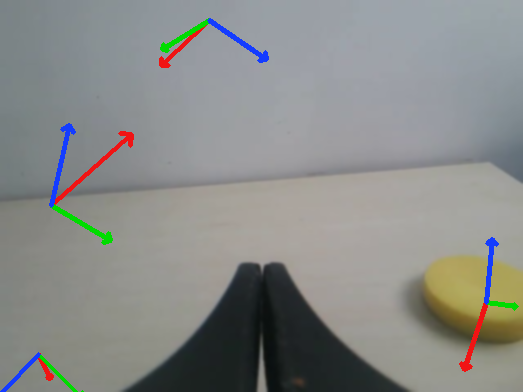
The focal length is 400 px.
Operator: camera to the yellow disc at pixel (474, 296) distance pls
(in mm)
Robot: 391
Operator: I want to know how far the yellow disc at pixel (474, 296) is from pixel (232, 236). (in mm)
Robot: 300
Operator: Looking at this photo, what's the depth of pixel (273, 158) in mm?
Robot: 712
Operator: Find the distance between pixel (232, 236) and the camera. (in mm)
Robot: 561
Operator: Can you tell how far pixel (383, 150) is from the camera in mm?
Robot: 722
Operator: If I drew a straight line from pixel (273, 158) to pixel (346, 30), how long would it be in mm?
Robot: 238
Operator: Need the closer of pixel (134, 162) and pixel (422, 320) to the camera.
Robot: pixel (422, 320)
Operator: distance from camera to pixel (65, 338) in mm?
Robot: 406
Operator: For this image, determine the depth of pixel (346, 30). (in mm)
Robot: 615
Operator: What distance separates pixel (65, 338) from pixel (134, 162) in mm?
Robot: 350
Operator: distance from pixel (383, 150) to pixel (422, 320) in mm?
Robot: 379
